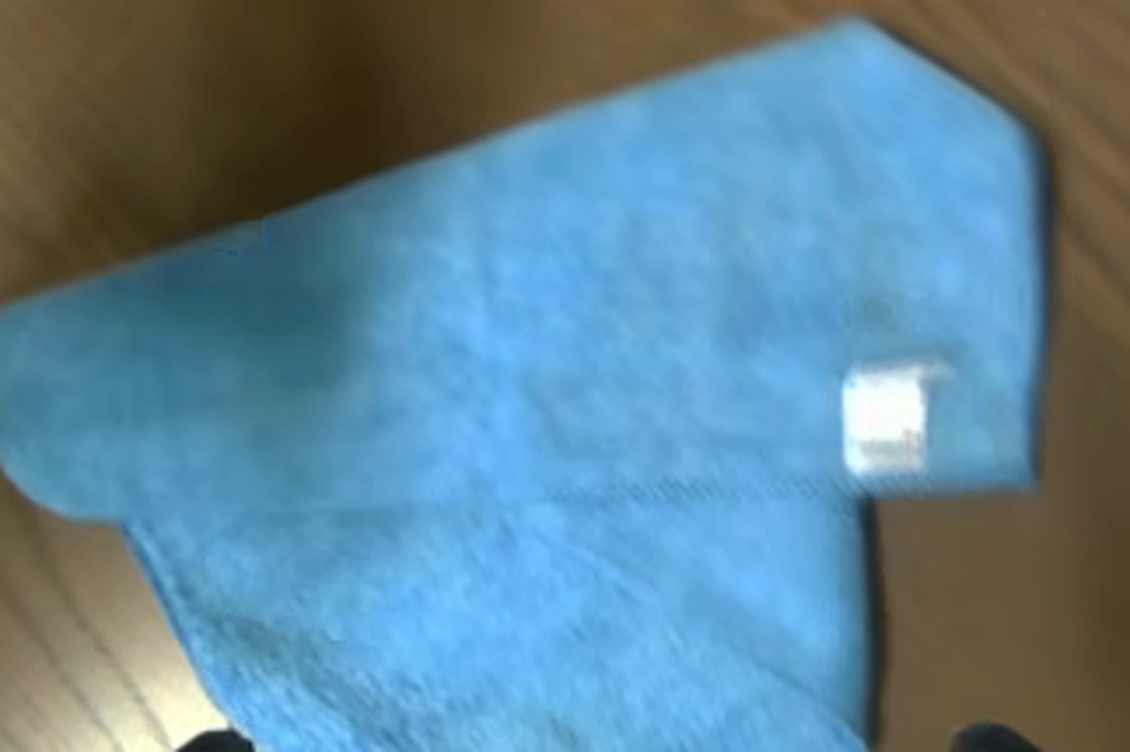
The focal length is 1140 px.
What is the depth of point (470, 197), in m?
0.334
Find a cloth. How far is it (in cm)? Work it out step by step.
Pixel: (446, 414)
Opposite edges: (190, 653), (1042, 354)
Apparent size = sqrt((1042 - 190)^2 + (653 - 354)^2) = 903 px
Actual size: about 24.7 cm
Depth = focal length * actual size / apparent size = 1140 * 24.7 / 903 = 31.2 cm
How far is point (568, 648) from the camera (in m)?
0.311
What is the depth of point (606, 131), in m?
0.332
